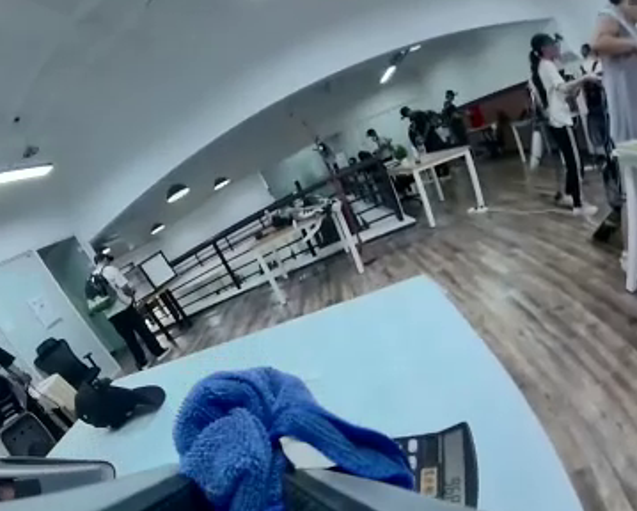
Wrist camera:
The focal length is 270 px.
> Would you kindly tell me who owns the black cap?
Sorry, the photo can't show that.
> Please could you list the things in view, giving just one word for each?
Cloth, calculator, cap, table, people, chair, backpack, railing, lights, floor
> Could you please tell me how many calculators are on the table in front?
Just one calculator.
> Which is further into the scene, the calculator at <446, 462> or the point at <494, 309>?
the point at <494, 309>
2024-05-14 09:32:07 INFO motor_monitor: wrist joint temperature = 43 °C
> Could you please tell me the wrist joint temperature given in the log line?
It is 43 °C.
